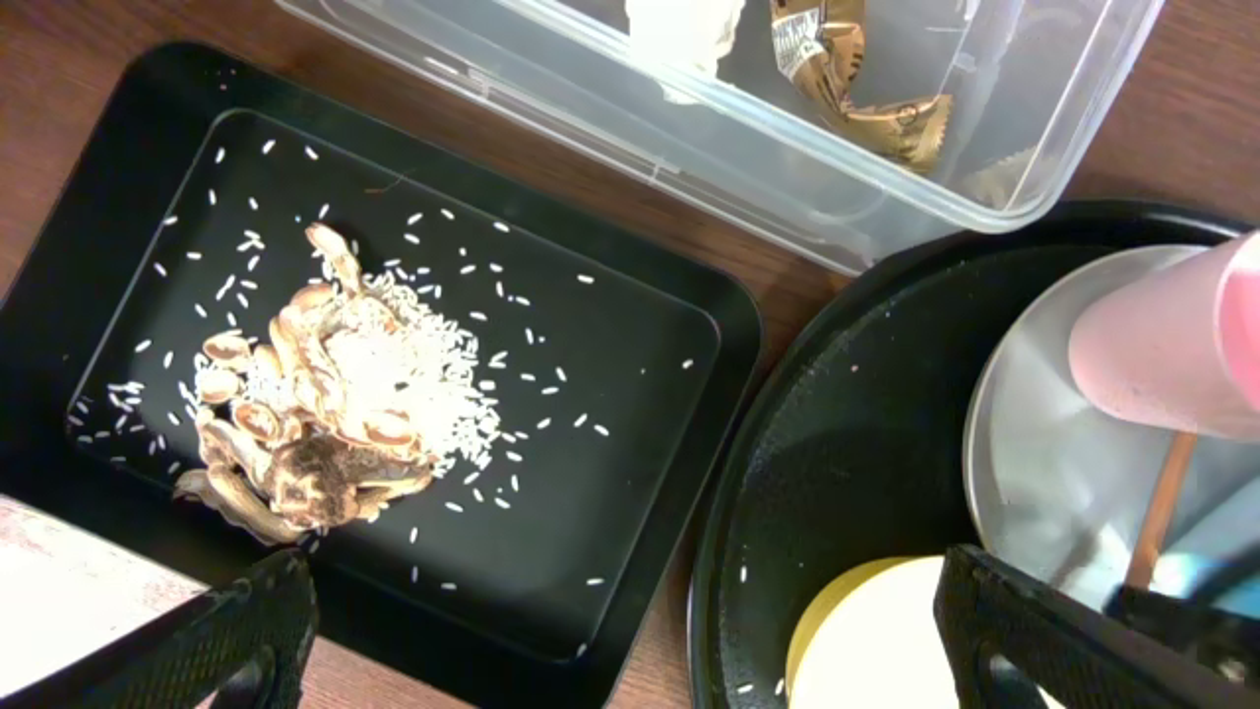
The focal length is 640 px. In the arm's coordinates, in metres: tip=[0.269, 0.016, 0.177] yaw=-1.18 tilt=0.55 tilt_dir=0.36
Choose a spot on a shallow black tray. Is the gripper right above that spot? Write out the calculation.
Shallow black tray: at (841, 495)
Going straight down, the gripper lands at: (618, 471)
Error right in the image ≈ 0.100 m
Error up in the image ≈ -0.010 m
Image right, in the arm's axes = (cos(yaw), sin(yaw)) = (cos(-1.18), sin(-1.18)) = (0.381, -0.925)
Image up, in the arm's axes = (-sin(yaw), cos(yaw)) = (0.925, 0.381)
Move = error right · image right + error up · image up = 0.100 · (0.381, -0.925) + (-0.010) · (0.925, 0.381) = (0.029, -0.096) m
Target = tip + move = (0.269, 0.016) + (0.029, -0.096) = (0.298, -0.080) m
Distance to move = √(0.029² + (-0.096)²) = 0.100 m
Lined up (within 0.02 m)? 0.100 ≥ 0.02, so no
